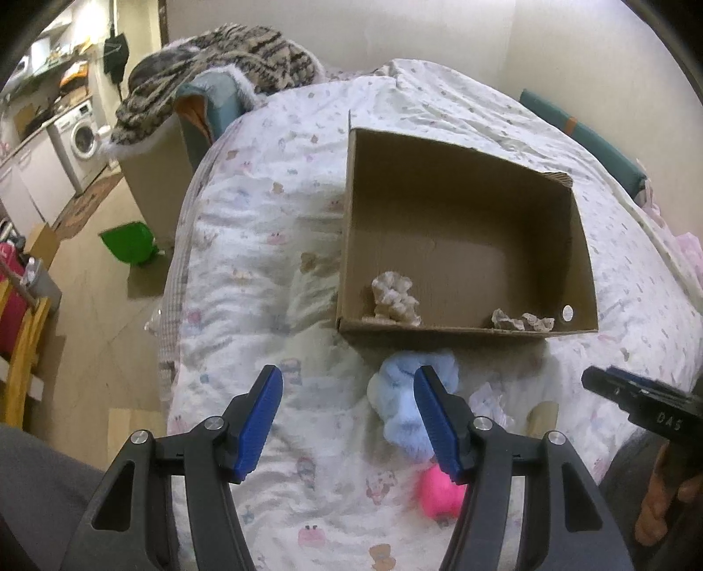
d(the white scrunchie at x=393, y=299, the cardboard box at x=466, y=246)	131 mm
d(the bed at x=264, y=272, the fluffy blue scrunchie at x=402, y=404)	210 mm
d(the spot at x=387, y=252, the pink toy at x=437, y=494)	253 mm
